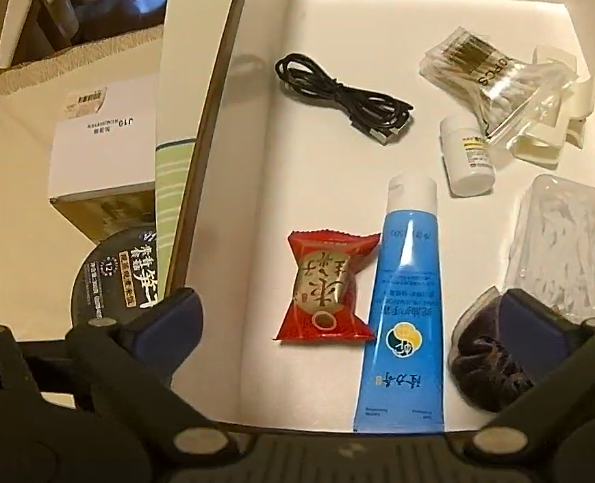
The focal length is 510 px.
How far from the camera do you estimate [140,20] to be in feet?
4.976

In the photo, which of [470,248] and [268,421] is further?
[470,248]

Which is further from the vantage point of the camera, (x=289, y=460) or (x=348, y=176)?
(x=348, y=176)

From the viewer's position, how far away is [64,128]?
473mm

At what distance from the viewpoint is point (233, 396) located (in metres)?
0.253

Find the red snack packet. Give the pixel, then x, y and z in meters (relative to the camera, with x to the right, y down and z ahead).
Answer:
(327, 287), at (0.015, 0.023, 0.256)

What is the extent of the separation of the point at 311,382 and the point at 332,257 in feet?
0.226

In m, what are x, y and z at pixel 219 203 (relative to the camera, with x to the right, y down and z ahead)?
(-0.034, -0.016, 0.220)

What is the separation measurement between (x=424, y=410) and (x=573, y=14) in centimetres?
33.4

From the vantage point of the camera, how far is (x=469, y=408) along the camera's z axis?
248 millimetres

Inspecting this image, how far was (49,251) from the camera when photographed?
633 mm

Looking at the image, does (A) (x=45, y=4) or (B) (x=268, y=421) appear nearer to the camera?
(B) (x=268, y=421)

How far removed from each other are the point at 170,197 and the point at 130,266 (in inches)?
4.81

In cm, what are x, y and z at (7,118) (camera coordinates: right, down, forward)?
(-49.8, -18.9, 74.6)

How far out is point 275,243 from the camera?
302mm

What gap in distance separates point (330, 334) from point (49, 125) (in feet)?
2.154

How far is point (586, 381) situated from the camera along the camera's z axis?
7.1 cm

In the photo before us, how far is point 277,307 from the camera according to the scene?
287 mm
